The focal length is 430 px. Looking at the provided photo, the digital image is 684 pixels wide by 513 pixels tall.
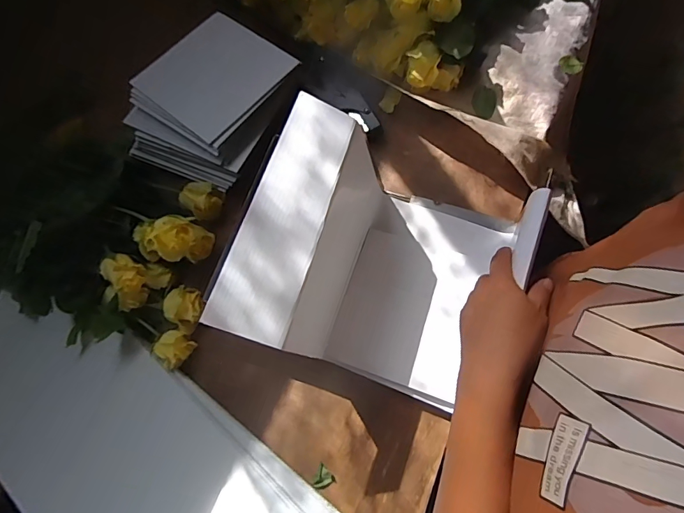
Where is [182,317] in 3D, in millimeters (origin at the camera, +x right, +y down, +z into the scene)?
(-188, 73, 538)

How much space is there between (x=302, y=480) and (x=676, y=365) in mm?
403

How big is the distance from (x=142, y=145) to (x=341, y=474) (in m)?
0.484

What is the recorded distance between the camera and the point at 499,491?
24.3cm

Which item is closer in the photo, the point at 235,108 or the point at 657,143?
the point at 235,108

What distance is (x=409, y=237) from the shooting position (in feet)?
1.658

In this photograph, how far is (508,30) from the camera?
0.578m

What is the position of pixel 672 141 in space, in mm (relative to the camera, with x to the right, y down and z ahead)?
(1005, -349, 1219)

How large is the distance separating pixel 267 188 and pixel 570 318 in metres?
0.248

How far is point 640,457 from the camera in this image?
0.177 metres

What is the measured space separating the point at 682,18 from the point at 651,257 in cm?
173.5

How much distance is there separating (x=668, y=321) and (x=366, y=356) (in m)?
0.328

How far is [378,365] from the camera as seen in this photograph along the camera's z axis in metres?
0.475

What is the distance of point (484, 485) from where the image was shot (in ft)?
0.814

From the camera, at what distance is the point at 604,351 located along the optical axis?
0.210 metres

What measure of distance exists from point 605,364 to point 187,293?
1.523ft

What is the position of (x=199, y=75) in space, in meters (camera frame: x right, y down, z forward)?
(-0.181, -0.232, 0.577)

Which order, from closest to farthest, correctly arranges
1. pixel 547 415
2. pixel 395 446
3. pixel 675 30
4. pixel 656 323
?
1. pixel 656 323
2. pixel 547 415
3. pixel 395 446
4. pixel 675 30

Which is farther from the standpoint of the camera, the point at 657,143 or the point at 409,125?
the point at 657,143

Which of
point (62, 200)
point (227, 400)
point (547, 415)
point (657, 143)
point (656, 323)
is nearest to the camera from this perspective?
point (656, 323)

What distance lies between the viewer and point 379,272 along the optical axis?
510 millimetres

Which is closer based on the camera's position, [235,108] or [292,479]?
[292,479]

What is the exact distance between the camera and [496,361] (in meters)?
0.274
